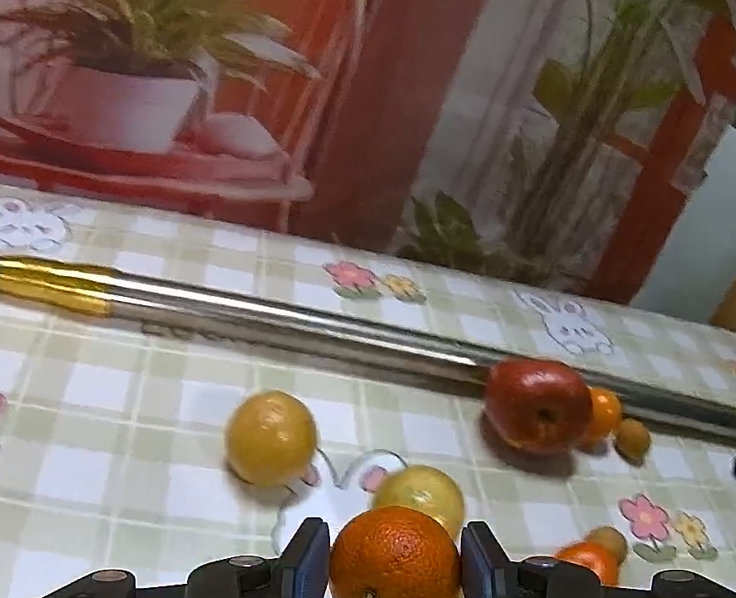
<question>The spot at 266,91 further away than the spot at 494,463?</question>
<answer>yes</answer>
<question>Camera distance of the spot at 516,94? In centimetres, please.</question>
<answer>63.8</answer>
<question>The spot at 109,584 is how far from the camera? In centimetres, please.</question>
<answer>8.5</answer>
<question>Depth to the spot at 663,155, please. In centimetres, please.</question>
<answer>70.7</answer>
<question>I'm wondering how far the spot at 494,463 is from the spot at 663,155. In centimetres, please.</question>
<answer>54.5</answer>
<question>Give me the depth of the spot at 520,91. In centimetres, please.</question>
<answer>63.7</answer>
<question>The spot at 516,94 from the spot at 376,438, distance? In centimetres, please.</question>
<answer>45.4</answer>
<question>Camera-to-spot at 376,438 range? In centimetres, please.</question>
<answer>33.7</answer>
